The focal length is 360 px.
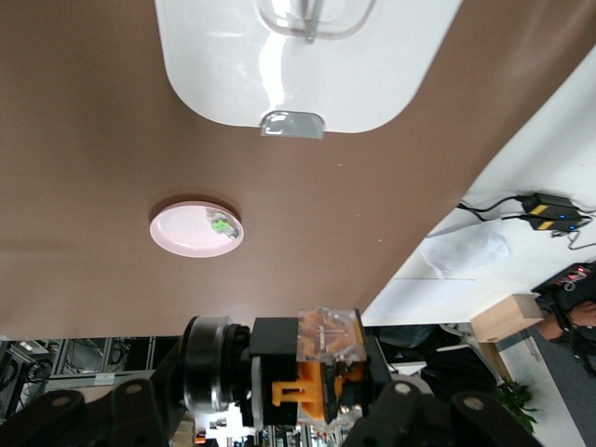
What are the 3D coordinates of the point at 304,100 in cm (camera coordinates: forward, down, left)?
(34.2, -12.1, -0.4)

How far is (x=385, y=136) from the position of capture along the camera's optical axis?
1.928 feet

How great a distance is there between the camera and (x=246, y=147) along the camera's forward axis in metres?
0.575

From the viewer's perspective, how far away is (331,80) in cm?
32.8

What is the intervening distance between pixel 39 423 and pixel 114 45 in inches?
17.76

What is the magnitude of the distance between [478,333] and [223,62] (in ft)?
4.663

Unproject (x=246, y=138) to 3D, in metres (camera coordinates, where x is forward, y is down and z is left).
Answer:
(0.559, -0.138, 0.085)

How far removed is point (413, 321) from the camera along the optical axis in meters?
1.363

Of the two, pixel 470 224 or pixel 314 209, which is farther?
pixel 470 224

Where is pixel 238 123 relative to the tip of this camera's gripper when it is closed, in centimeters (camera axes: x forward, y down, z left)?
(19.1, -16.5, 5.1)

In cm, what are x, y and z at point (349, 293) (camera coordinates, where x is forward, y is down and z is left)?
(108.4, 19.9, -14.6)

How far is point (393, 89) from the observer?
1.131ft

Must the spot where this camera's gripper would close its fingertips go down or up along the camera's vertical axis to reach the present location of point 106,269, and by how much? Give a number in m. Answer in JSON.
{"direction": "down", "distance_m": 0.034}

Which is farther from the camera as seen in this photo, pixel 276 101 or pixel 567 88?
pixel 567 88

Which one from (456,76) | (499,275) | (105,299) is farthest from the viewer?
(499,275)

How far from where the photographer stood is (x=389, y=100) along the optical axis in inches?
13.90

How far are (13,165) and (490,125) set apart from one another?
75.9 centimetres

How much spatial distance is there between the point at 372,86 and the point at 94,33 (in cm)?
32.5

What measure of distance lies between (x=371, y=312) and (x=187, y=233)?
0.744m

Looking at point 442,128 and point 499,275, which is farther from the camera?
point 499,275

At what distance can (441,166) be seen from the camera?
0.662 m

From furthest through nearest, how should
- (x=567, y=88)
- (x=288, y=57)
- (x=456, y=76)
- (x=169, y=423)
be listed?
(x=567, y=88)
(x=456, y=76)
(x=288, y=57)
(x=169, y=423)

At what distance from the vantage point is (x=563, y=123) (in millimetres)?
612

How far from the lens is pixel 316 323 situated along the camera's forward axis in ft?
0.448

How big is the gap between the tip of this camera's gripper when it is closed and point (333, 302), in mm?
975

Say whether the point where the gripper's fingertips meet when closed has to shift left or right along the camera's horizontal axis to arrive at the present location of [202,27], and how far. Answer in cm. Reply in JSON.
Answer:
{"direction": "left", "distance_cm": 6.6}

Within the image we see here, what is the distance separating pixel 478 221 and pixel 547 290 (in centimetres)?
62.1
